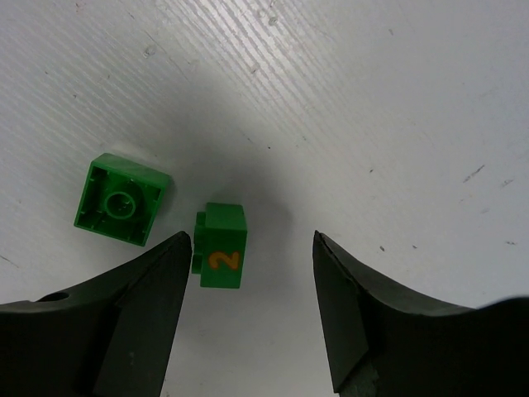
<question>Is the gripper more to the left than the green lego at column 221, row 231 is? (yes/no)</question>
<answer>No</answer>
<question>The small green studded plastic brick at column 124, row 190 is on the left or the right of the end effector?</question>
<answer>left</answer>
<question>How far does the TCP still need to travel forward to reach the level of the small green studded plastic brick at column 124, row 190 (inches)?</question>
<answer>0.5</answer>
